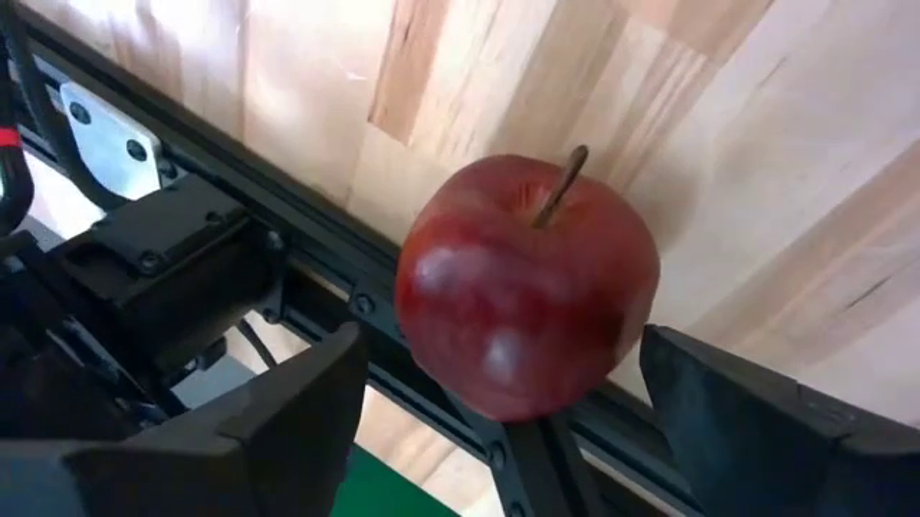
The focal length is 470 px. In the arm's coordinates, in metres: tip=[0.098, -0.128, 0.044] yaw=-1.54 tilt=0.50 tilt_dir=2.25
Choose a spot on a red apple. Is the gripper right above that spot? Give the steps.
Red apple: pixel (525, 287)
Spot straight below the gripper: (507, 343)
Gap right in the image ≈ 0.001 m
Gap up in the image ≈ 0.013 m
Image right, in the arm's axes = (cos(yaw), sin(yaw)) = (cos(-1.54), sin(-1.54)) = (0.031, -1.000)
Image up, in the arm's axes = (-sin(yaw), cos(yaw)) = (1.000, 0.031)
Move = gap right × image right + gap up × image up = 0.001 × (0.031, -1.000) + 0.013 × (1.000, 0.031) = (0.013, -0.001) m
New position = tip + move = (0.098, -0.128) + (0.013, -0.001) = (0.111, -0.129) m
Distance to move = √(0.013² + (-0.001)²) = 0.013 m
Lined up (within 0.02 m)? 0.013 < 0.02, so yes
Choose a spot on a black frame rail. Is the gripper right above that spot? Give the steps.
Black frame rail: pixel (288, 287)
Spot straight below the gripper: (507, 343)
Gap right in the image ≈ -0.117 m
Gap up in the image ≈ -0.054 m, ignoring height (the point only appears above the landing spot because of the viewpoint)
Image right, in the arm's axes = (cos(yaw), sin(yaw)) = (cos(-1.54), sin(-1.54)) = (0.031, -1.000)
Image up, in the arm's axes = (-sin(yaw), cos(yaw)) = (1.000, 0.031)
Move = gap right × image right + gap up × image up = -0.117 × (0.031, -1.000) + (-0.054) × (1.000, 0.031) = (-0.058, 0.115) m
New position = tip + move = (0.098, -0.128) + (-0.058, 0.115) = (0.040, -0.013) m
Distance to move = √((-0.058)² + 0.115²) = 0.129 m
Lined up (within 0.02 m)? 0.129 ≥ 0.02, so no
